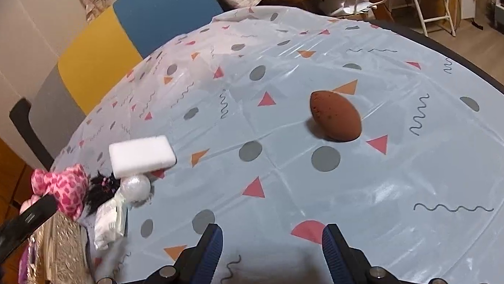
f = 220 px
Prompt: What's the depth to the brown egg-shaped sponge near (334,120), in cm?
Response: Depth: 21.5 centimeters.

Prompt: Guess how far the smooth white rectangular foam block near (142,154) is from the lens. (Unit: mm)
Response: 282 millimeters.

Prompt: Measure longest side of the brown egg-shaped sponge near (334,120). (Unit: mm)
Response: Somewhere around 63 millimeters.

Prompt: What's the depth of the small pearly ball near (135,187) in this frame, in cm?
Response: That's 26.6 centimeters.

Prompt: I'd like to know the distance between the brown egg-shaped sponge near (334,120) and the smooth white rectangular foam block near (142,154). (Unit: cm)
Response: Estimated: 25.9 centimeters.

